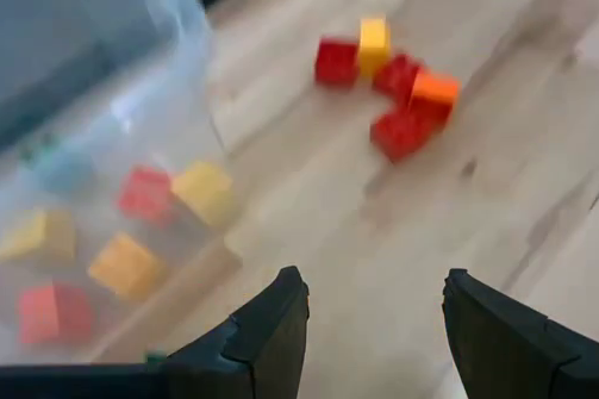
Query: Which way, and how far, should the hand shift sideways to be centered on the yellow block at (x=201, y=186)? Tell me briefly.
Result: 0.101 m to the left, more or less.
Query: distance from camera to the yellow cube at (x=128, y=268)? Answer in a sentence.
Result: I'd say 0.241 m.
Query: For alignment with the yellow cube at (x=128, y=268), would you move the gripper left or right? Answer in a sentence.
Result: It's left for the yellow cube at (x=128, y=268).
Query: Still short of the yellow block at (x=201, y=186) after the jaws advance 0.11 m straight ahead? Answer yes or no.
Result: yes
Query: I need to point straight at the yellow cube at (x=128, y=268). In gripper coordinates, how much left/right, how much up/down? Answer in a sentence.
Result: The gripper should go 0.145 m to the left and 0.057 m down.
